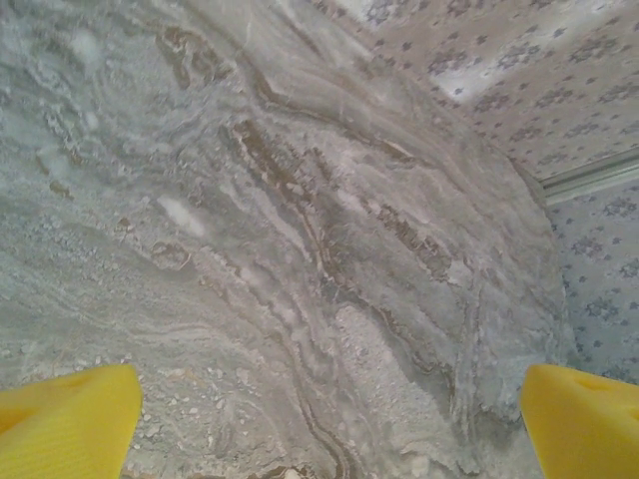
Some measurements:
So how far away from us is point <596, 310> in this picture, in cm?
Approx. 68.9 cm
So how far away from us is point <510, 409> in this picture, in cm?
Approx. 44.2 cm
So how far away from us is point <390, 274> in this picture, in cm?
Approx. 35.9 cm
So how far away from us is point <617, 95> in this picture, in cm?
Approx. 54.8 cm
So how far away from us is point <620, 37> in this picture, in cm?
Approx. 45.8 cm
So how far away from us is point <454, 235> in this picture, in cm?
Approx. 45.8 cm
